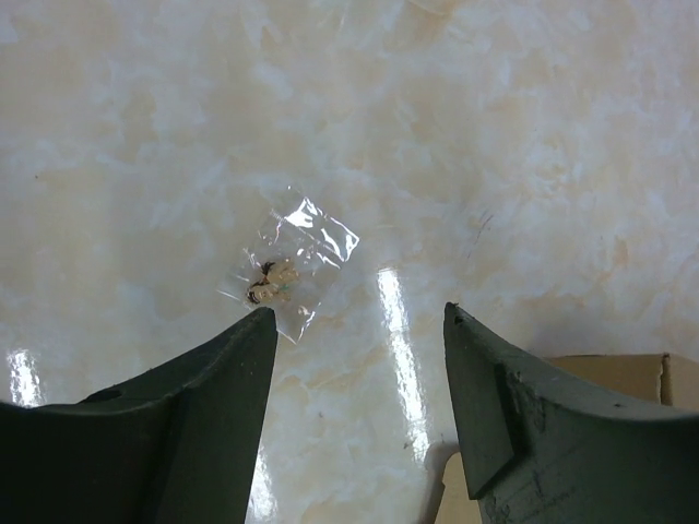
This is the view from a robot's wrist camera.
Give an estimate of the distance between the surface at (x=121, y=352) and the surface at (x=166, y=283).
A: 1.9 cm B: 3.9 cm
B
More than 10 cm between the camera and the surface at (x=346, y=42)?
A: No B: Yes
B
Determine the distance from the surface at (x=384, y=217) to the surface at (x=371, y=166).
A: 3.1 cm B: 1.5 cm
A
